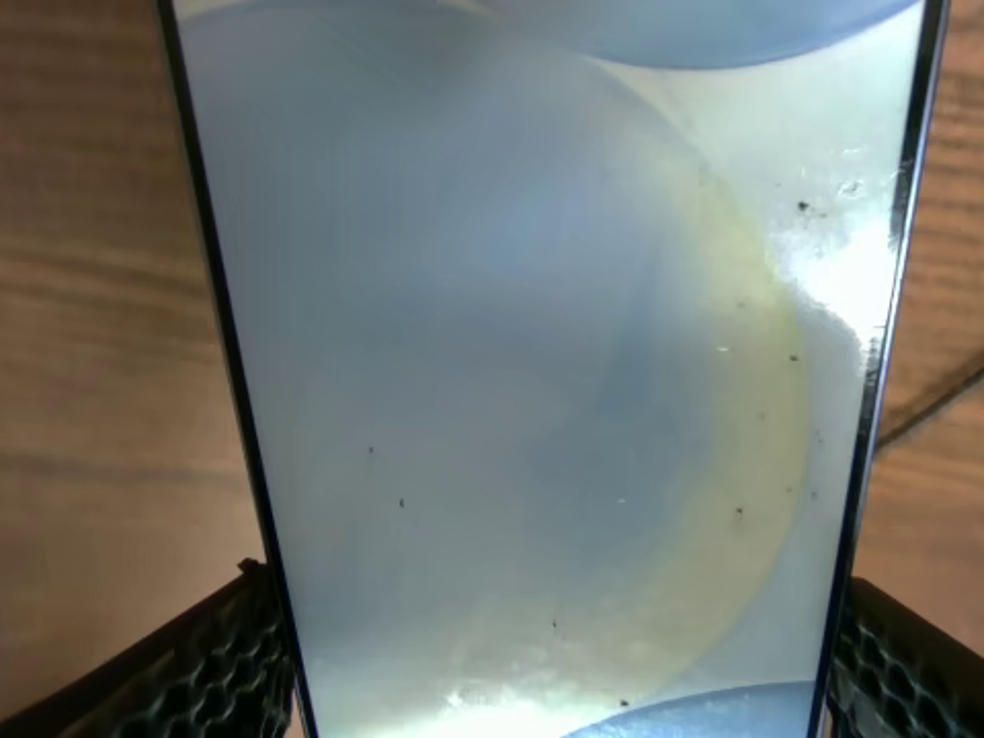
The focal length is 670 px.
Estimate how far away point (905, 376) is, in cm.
21.4
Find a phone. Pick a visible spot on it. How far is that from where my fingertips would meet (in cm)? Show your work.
Where the fingertips would meet: at (563, 606), depth ~ 9.5 cm
Phone: at (556, 201), depth ~ 7.5 cm
Forward = object depth - fingertip depth = 7.5 - 9.5 = -2.0 cm
Right of the fingertips ~ -0.1 cm
Down from the fingertips ~ -5.3 cm
Straight-line distance = sqrt(forward**2 + right**2 + down**2) = sqrt((-2.0)**2 + (-0.1)**2 + (-5.3)**2) = 5.7 cm
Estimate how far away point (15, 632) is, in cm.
24.1
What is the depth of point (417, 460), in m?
0.084
